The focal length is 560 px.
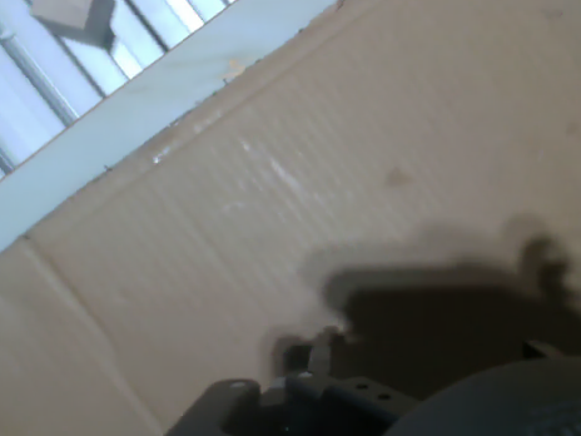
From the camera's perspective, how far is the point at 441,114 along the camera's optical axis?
33.2 centimetres

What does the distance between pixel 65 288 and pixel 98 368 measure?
4.9 centimetres

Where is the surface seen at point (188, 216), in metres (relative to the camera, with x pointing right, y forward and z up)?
(-0.059, 0.335, 0.001)

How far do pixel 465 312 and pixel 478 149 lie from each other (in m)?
0.098

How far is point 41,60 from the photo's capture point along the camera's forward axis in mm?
345

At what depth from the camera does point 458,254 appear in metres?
0.333

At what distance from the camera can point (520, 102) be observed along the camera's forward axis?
332mm

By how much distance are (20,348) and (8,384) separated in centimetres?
2.1

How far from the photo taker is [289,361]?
13.09 inches

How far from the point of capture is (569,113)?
33.2 cm

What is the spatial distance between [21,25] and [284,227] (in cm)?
19.3

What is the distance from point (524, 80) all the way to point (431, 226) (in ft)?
0.339

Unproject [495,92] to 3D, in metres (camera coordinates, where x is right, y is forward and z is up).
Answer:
(0.122, 0.332, 0.075)

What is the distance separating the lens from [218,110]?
33.6 cm

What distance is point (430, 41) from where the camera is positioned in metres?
0.333

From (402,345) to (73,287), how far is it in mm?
194

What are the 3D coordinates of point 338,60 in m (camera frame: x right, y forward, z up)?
(0.029, 0.334, 0.093)

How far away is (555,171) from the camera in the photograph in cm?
33.2
